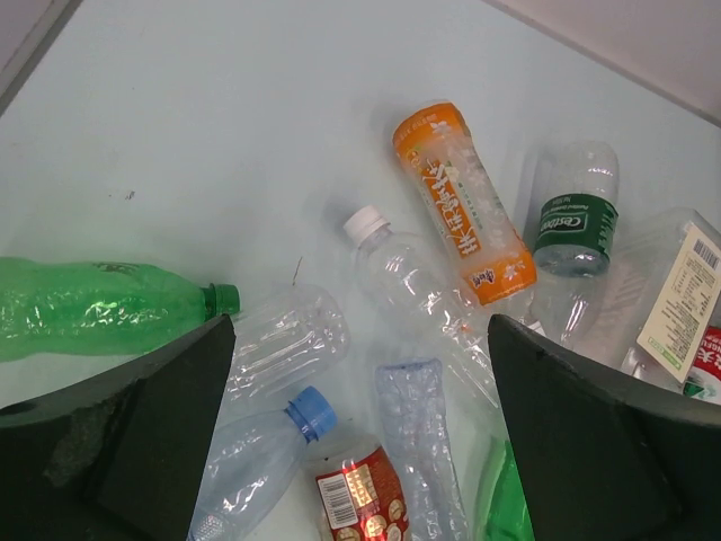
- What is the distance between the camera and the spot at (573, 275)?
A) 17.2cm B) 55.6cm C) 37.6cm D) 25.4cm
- C) 37.6cm
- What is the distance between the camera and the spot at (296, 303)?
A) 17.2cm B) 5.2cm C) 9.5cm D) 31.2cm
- D) 31.2cm
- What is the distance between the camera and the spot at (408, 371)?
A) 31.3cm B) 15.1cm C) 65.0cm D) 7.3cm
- A) 31.3cm
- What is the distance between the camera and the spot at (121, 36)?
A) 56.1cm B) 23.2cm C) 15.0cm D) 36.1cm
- D) 36.1cm
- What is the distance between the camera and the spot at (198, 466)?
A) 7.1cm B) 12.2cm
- B) 12.2cm
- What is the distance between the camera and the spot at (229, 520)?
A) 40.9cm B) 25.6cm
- B) 25.6cm
